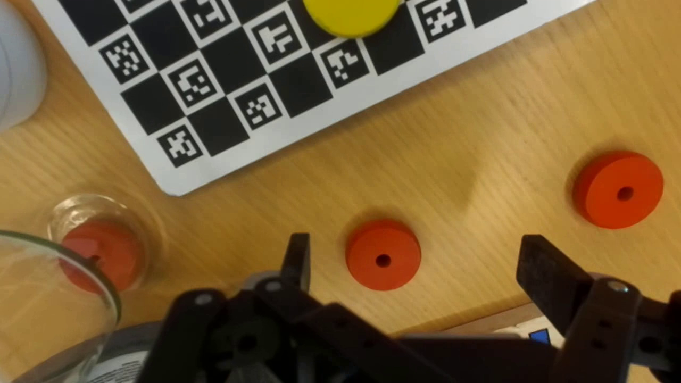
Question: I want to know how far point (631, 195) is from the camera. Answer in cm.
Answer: 18.1 centimeters

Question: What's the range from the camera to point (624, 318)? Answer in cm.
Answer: 9.4 centimeters

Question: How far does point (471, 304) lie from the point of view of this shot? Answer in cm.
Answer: 21.0 centimeters

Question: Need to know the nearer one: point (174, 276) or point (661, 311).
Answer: point (661, 311)

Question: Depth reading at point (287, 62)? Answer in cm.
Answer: 15.6 centimeters

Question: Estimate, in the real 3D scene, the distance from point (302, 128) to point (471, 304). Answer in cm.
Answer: 13.1 centimeters

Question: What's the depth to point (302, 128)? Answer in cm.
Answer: 16.6 centimeters

